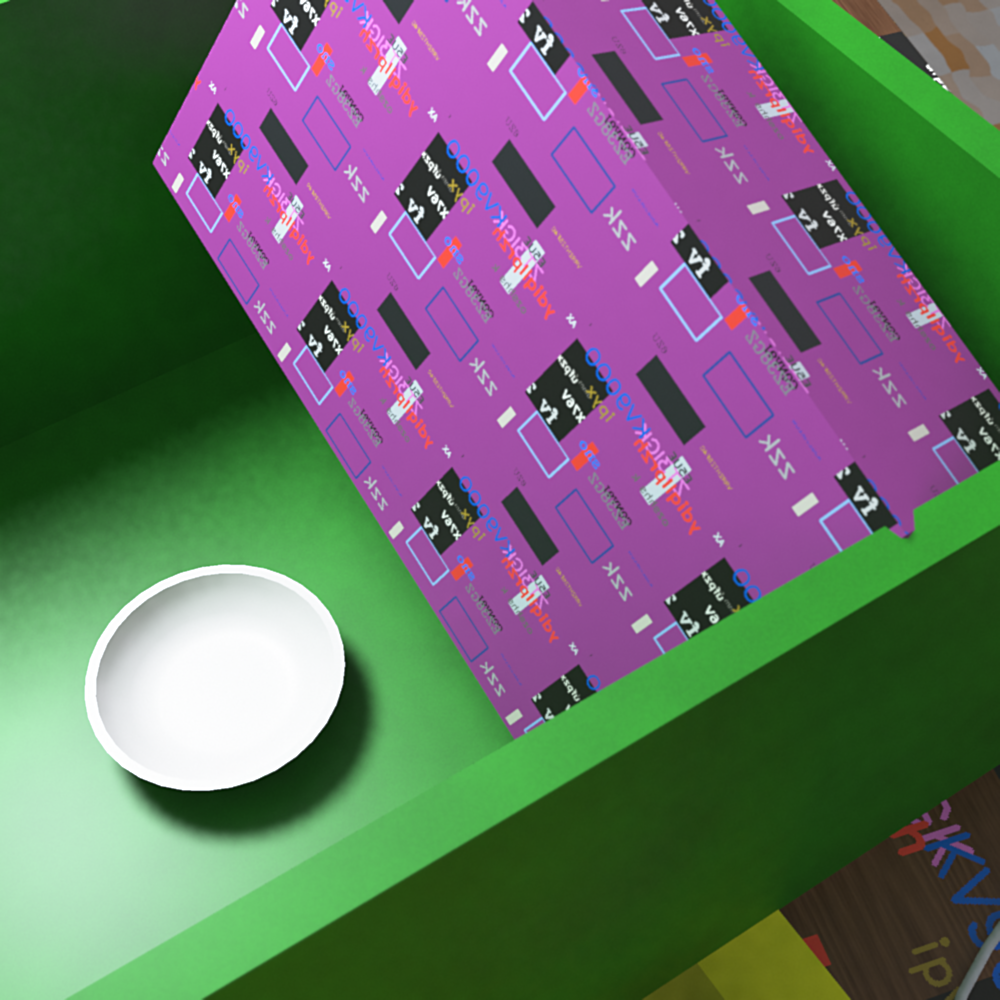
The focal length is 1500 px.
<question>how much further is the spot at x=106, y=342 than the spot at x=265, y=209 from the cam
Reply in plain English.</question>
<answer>The camera's distance to the spot at x=106, y=342 is greater than its distance to the spot at x=265, y=209 by 11.6 centimeters.</answer>
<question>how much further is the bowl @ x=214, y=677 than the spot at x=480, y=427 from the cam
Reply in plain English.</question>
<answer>The camera's distance to the bowl @ x=214, y=677 is greater than its distance to the spot at x=480, y=427 by 9.3 centimeters.</answer>
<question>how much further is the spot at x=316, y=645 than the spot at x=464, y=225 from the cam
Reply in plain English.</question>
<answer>The camera's distance to the spot at x=316, y=645 is greater than its distance to the spot at x=464, y=225 by 11.0 centimeters.</answer>
